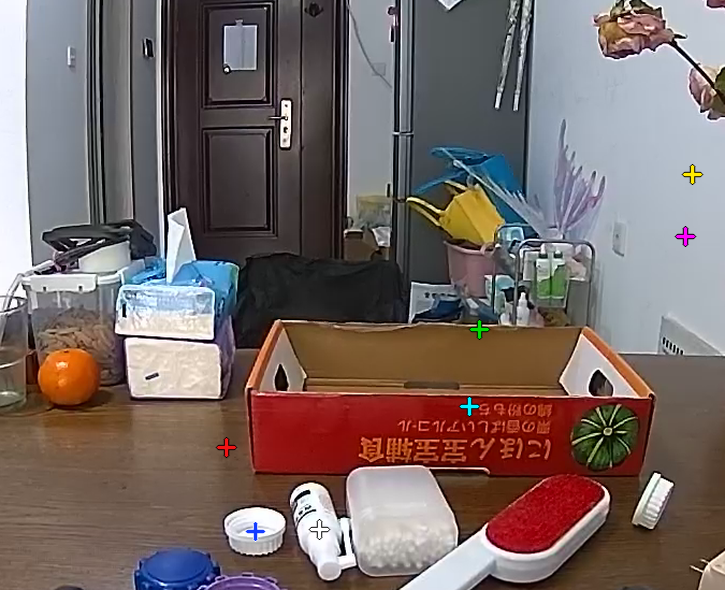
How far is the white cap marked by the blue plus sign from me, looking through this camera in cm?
52.3
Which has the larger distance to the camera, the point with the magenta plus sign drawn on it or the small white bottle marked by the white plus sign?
point with the magenta plus sign drawn on it
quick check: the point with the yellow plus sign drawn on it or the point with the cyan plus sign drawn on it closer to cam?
point with the cyan plus sign drawn on it
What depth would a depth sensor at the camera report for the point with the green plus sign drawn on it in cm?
84.1
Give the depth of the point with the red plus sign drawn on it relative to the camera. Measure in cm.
68.5
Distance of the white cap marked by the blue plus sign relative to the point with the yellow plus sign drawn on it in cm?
153.2
